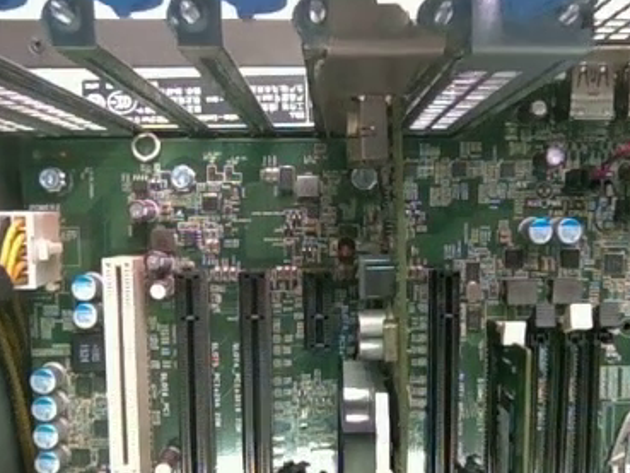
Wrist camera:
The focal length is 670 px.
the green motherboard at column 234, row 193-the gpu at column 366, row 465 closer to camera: The gpu.
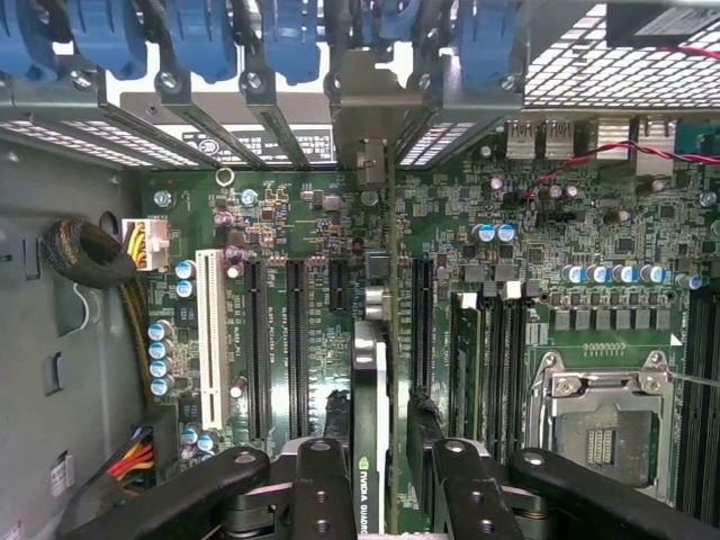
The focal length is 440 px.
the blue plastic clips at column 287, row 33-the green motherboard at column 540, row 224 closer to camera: The blue plastic clips.
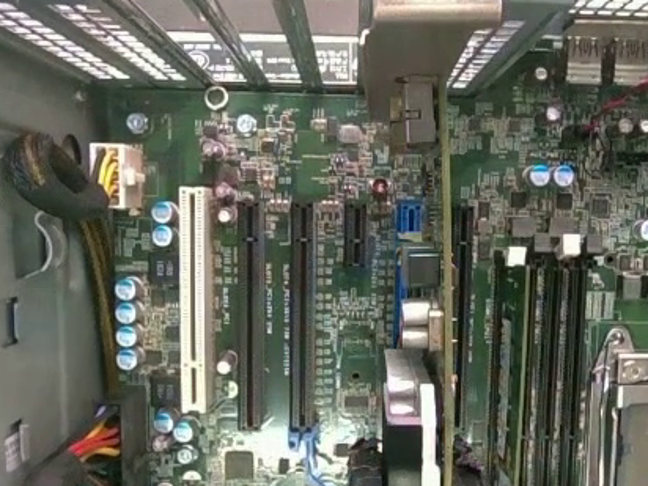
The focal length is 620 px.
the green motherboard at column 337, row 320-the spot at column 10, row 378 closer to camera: The spot at column 10, row 378.
